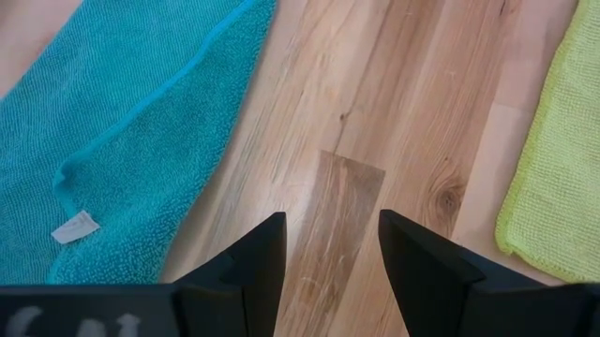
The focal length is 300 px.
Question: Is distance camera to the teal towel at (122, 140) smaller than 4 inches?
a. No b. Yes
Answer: a

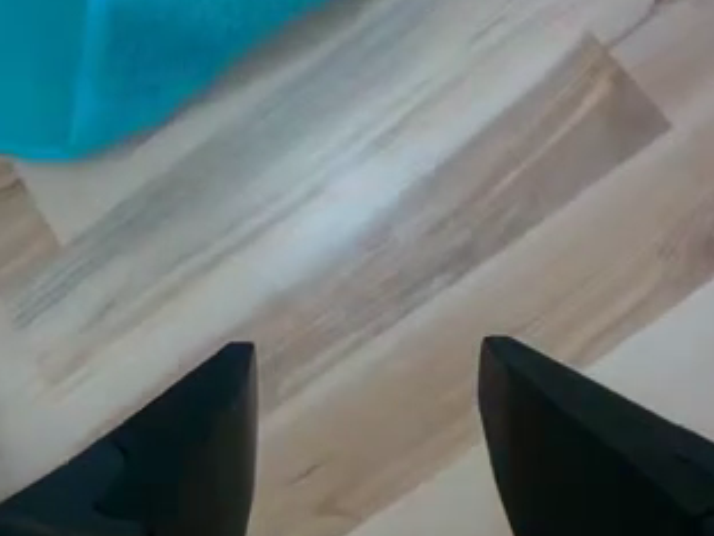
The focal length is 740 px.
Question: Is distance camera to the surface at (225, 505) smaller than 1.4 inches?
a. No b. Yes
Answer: a

